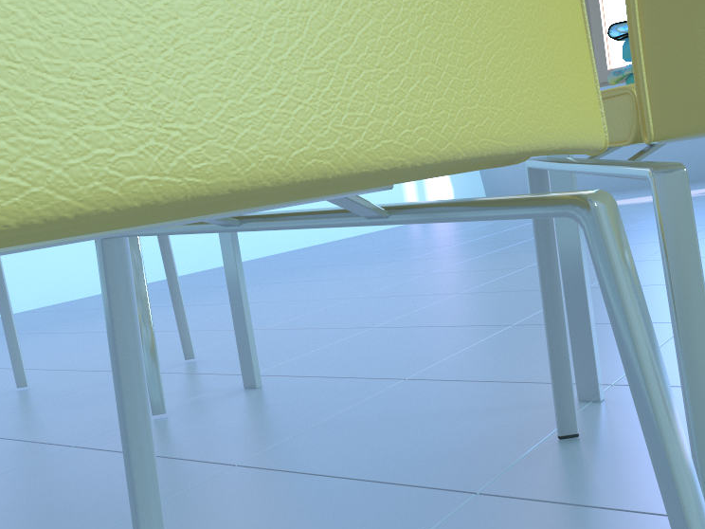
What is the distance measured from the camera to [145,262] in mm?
3989

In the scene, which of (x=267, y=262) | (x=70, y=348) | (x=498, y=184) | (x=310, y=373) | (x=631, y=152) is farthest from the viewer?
(x=498, y=184)

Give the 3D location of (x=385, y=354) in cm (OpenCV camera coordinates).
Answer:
(6, 17, 160)

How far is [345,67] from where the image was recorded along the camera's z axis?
200mm

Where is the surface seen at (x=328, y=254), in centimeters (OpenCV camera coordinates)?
(-12, -5, 407)

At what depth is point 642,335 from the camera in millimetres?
355

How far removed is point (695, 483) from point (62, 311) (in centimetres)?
321

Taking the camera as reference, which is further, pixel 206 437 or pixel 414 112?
pixel 206 437

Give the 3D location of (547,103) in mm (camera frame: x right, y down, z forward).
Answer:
(67, -55, 285)

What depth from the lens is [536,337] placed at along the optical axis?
1.54 m

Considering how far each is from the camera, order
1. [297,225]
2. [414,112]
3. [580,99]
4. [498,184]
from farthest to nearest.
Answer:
1. [498,184]
2. [297,225]
3. [580,99]
4. [414,112]

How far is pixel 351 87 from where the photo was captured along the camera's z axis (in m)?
0.20

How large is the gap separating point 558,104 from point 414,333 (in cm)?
148

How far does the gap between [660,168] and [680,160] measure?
5.21 m

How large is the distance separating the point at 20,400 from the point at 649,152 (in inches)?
56.3

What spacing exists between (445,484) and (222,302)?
197cm

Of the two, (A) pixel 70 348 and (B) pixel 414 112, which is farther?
(A) pixel 70 348

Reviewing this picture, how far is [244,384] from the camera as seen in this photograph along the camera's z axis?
150cm

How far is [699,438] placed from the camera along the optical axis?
53 centimetres

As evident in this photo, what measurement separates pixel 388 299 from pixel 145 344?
1018 millimetres

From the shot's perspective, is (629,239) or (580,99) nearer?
(580,99)

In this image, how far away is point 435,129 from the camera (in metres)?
0.22

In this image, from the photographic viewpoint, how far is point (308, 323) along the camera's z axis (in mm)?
2097
